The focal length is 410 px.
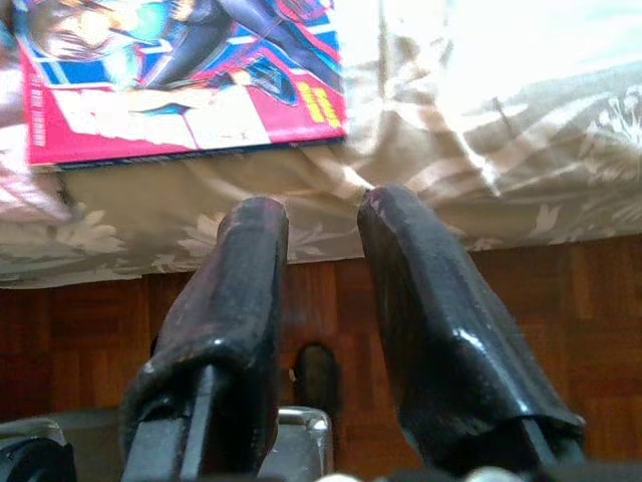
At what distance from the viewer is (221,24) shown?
10.32 inches

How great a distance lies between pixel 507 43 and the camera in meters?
0.28

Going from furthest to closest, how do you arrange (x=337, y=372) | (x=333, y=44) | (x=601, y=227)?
1. (x=337, y=372)
2. (x=601, y=227)
3. (x=333, y=44)

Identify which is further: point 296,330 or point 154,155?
point 296,330

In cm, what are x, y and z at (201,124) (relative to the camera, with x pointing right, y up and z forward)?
(-7.6, 7.3, 26.2)

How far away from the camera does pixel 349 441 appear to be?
717mm

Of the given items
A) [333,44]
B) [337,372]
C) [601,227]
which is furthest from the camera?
[337,372]

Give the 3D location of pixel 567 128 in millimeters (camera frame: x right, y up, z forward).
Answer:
(177, 77, 283)

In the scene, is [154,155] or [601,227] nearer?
[154,155]

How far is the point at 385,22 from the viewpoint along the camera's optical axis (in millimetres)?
271

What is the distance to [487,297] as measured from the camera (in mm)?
66

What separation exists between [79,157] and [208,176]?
82 millimetres

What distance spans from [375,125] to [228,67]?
105 millimetres

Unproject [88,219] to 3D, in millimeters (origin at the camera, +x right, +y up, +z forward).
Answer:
(-169, 13, 296)

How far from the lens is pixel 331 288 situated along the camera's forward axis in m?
0.73

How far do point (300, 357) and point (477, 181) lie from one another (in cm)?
51.3

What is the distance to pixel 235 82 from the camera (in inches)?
10.34

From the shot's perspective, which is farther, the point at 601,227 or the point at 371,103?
the point at 601,227

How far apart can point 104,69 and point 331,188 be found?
0.550 feet

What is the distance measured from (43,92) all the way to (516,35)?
0.32m

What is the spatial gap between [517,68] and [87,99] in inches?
11.40

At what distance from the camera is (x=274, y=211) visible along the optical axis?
0.08 m

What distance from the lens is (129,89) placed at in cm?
26.2
